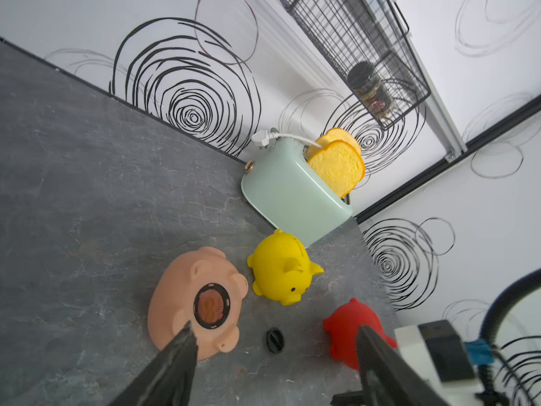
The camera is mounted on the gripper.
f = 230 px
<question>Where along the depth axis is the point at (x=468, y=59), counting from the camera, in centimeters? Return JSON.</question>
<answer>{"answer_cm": 53.5}</answer>
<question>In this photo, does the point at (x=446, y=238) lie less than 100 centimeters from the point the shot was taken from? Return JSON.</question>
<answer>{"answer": true}</answer>
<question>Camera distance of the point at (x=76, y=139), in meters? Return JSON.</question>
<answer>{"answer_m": 0.351}</answer>
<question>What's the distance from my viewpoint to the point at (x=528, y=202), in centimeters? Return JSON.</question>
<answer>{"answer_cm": 61.8}</answer>
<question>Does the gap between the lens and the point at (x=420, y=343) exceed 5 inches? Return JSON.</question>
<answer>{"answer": true}</answer>
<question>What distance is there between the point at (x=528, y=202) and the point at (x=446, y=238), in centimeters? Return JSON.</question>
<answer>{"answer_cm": 21.2}</answer>
